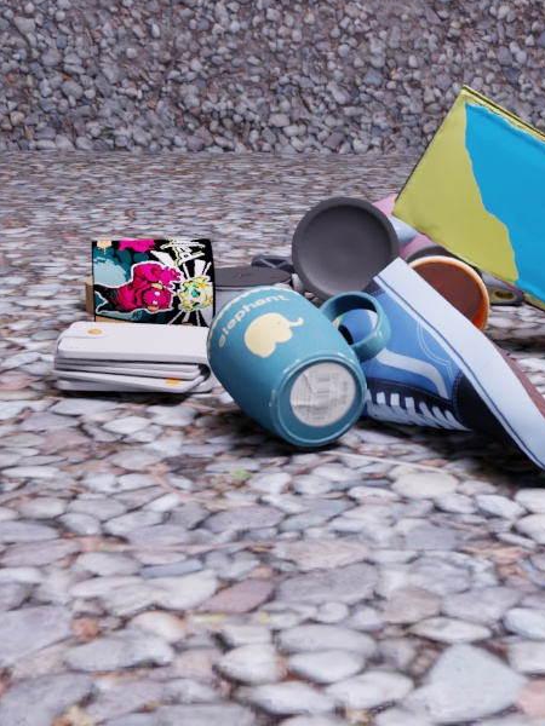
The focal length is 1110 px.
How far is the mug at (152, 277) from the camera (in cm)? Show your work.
Edges: (91, 282), (214, 282)
Physical size across the line of sight ~ 10.7 cm
Apparent size = 214 - 91 = 123 px
Depth = focal length * physical size / apparent size = 1110 * 10.7 / 123 = 96.6 cm
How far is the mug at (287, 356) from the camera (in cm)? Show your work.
Edges: (206, 342), (387, 342)
Physical size across the line of sight ~ 11.6 cm
Apparent size = 387 - 206 = 181 px
Depth = focal length * physical size / apparent size = 1110 * 11.6 / 181 = 71.1 cm
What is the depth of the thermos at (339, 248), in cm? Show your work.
Edges: (291, 248), (400, 248)
Physical size across the line of sight ~ 9.5 cm
Apparent size = 400 - 291 = 109 px
Depth = focal length * physical size / apparent size = 1110 * 9.5 / 109 = 96.7 cm
